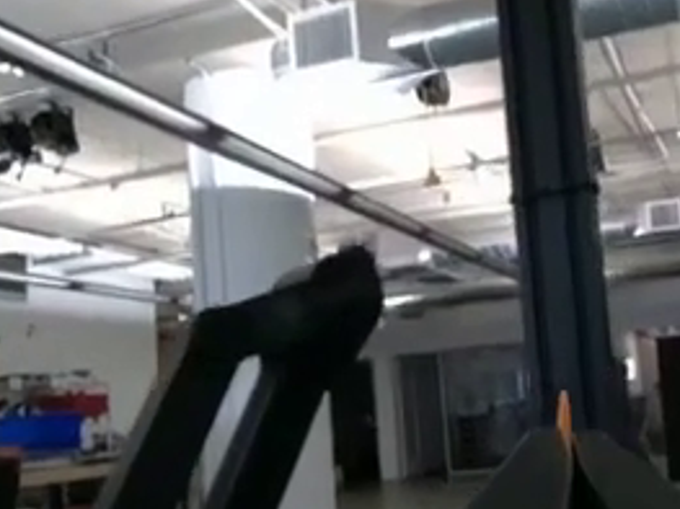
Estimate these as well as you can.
**Where along the depth axis is pixel (x=453, y=342), counting from the camera?**
approx. 16.6 ft

**Where along the depth axis is pixel (x=205, y=249), counting from the camera?**
approx. 12.8 ft

**Where along the depth axis is pixel (x=453, y=153), counting from the camera?**
approx. 17.3 ft

**Where along the depth axis is pixel (x=71, y=228), counting from the camera?**
approx. 19.8 ft

**Where along the depth axis is pixel (x=526, y=238), counting from the camera?**
approx. 1.3 ft

**Where along the depth axis is pixel (x=469, y=109), counting from the camera?**
approx. 15.8 ft

**Find the distance between pixel (x=526, y=238) and pixel (x=453, y=153).**
approx. 16.2 ft

**Judge whether pixel (x=84, y=324) lies more than 46 ft away from the camera. Reply YES or NO.**
NO

